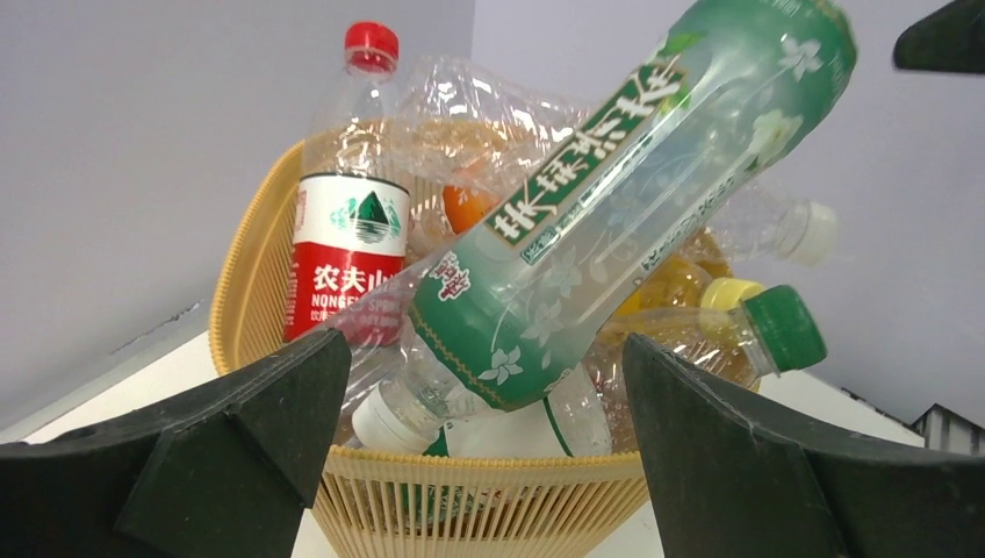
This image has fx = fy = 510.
To get the green cap at 777,313 sliding toward the bottle at 353,198, which side of it do I hit, right or left, camera view?
A) left B) right
B

Explaining to a person looking back at the camera: is the bottle at 353,198 on their left or right relative to the green cap at 777,313?
A) right B) left
A

